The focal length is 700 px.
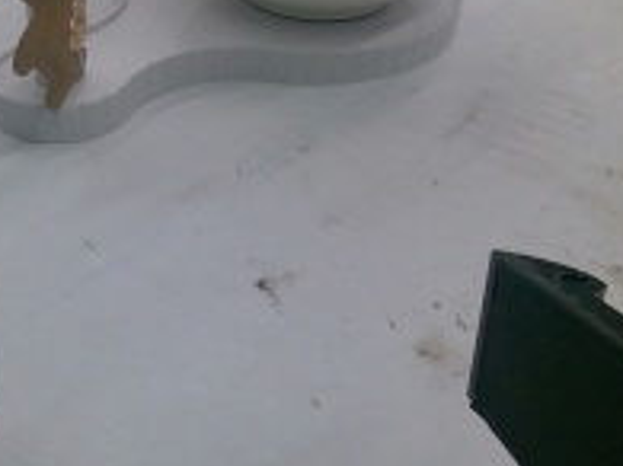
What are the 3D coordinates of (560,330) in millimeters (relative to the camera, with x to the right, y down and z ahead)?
(31, 13, 96)

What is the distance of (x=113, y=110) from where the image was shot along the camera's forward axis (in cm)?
26.5

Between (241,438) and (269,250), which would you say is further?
(269,250)

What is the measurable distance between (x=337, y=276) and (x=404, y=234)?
0.033 metres

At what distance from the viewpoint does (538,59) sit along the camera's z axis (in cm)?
36.0

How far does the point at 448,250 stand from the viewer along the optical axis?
0.241 meters

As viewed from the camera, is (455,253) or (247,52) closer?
(455,253)

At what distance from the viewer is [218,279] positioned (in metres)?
0.214

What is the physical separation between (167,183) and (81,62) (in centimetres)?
6.2

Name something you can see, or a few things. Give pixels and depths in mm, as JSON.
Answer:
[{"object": "small brown figurine", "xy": [49, 23], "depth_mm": 233}]

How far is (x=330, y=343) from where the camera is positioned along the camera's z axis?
0.664ft

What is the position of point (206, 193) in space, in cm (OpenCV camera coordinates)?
(-3.8, -1.4, 24.5)

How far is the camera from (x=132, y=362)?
0.185 metres

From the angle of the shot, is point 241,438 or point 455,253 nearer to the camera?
point 241,438

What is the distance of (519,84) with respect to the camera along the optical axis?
338mm

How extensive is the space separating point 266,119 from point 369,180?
5.2 centimetres

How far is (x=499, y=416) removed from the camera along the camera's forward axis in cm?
10.9

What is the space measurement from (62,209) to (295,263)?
81 mm
